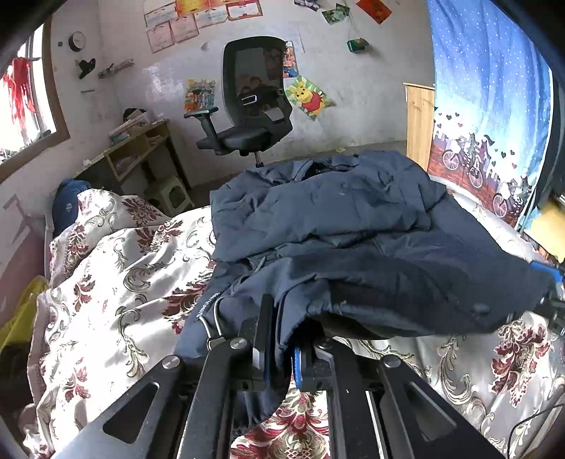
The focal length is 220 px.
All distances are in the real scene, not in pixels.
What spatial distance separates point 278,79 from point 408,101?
2.954 ft

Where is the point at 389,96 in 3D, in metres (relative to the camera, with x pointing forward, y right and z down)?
(1.635, 1.133, -1.542)

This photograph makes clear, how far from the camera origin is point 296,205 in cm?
35.0

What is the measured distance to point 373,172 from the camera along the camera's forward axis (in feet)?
1.434

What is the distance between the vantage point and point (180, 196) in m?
1.502

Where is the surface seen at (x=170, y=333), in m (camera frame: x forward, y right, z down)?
(0.267, -0.157, 0.126)

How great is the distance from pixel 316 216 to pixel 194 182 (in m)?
1.862

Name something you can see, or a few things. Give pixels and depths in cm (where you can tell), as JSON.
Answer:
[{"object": "large dark navy padded jacket", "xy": [335, 219], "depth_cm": 31.6}, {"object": "wooden desk", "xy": [141, 148], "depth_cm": 99.9}, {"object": "wooden panel", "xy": [420, 124], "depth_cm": 104.5}, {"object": "blue patterned curtain", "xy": [494, 124]}, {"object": "floral cover", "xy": [117, 275], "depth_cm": 34.4}, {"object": "small stool", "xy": [173, 198], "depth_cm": 144.3}]

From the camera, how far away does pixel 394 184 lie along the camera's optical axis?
0.399 metres

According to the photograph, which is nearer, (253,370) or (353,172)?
(253,370)

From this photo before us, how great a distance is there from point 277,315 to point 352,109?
221.6 centimetres

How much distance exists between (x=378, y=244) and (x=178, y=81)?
75.27 inches

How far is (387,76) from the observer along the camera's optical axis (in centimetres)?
148.5

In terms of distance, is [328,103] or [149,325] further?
[328,103]

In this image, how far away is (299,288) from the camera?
4.37 inches

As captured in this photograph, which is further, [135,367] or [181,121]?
[181,121]

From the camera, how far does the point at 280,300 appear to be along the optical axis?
108 mm

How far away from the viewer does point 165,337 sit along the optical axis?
0.260 m
